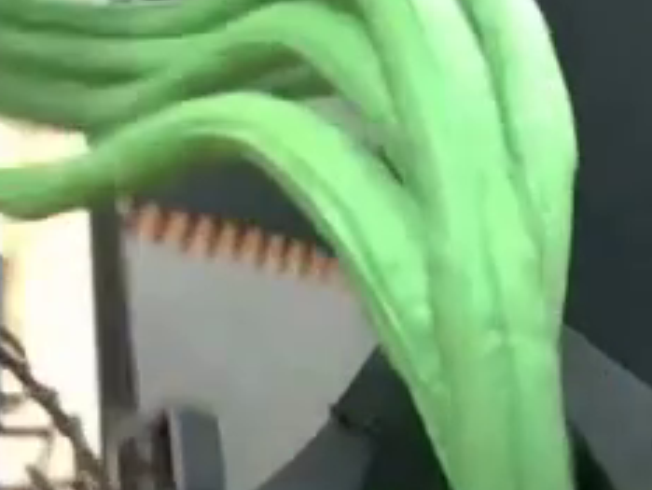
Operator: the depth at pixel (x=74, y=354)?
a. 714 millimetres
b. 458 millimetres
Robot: b
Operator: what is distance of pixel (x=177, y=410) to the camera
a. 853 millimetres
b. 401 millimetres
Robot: b
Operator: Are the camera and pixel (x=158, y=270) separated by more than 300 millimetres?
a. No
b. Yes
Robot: b
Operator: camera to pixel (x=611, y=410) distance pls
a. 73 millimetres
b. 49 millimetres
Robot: a
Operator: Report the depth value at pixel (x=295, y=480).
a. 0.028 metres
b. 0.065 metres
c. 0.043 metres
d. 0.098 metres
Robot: b
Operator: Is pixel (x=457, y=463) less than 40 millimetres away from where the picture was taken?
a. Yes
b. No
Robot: b
